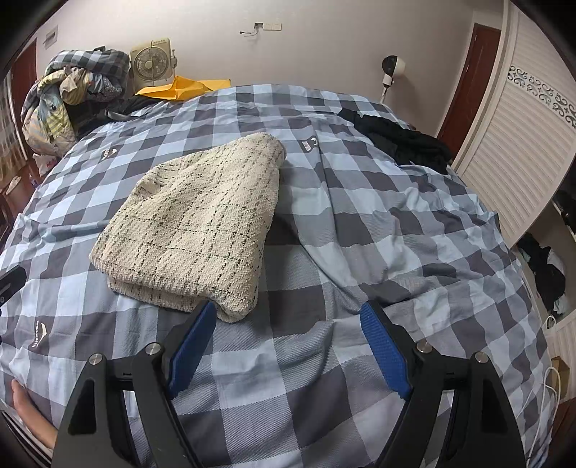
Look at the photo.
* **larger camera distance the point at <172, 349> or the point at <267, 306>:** The point at <267, 306>.
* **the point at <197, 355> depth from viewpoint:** 81 millimetres.
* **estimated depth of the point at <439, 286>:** 275 millimetres.
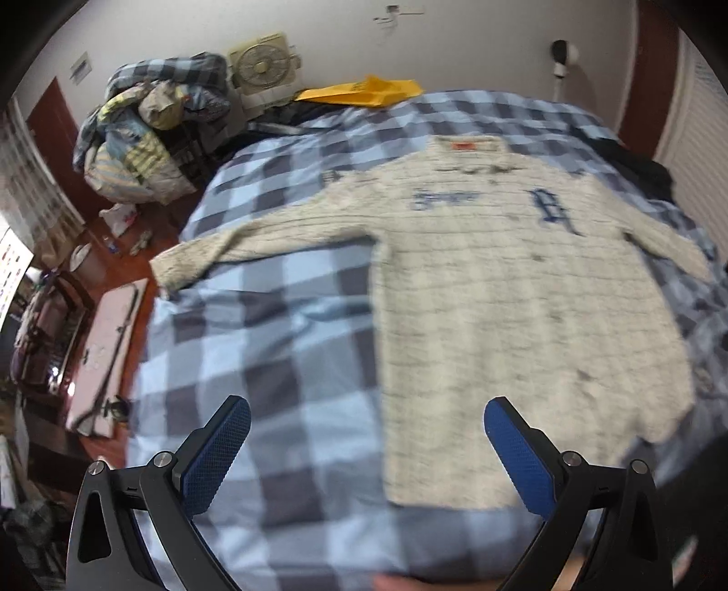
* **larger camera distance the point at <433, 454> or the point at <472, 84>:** The point at <472, 84>.
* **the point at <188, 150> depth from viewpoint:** 1077 millimetres.
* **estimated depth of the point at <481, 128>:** 557 millimetres.
